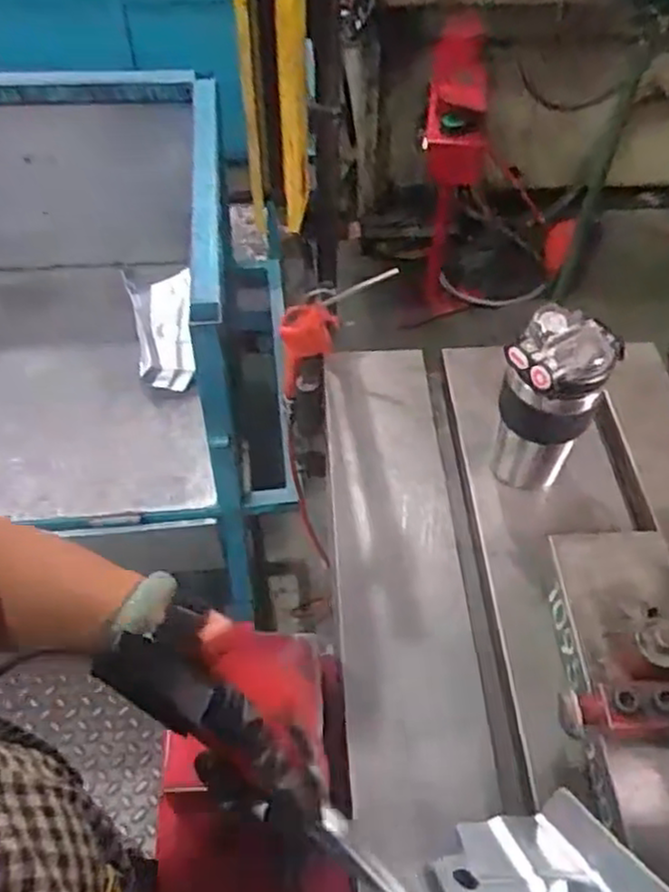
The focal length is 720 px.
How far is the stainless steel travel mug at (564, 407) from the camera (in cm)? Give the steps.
Endpoints: (583, 313), (499, 482)
True size: about 17.4 cm
Apparent size = sqrt((583 - 499)^2 + (482 - 313)^2) = 189 px
Distance = focal length * true size / apparent size = 720 * 17.4 / 189 = 66.3 cm
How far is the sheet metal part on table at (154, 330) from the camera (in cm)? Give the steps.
Endpoints: (174, 274), (181, 393)
True size: about 20.8 cm
Apparent size = sqrt((181 - 174)^2 + (393 - 274)^2) = 119 px
Distance = focal length * true size / apparent size = 720 * 20.8 / 119 = 125.8 cm
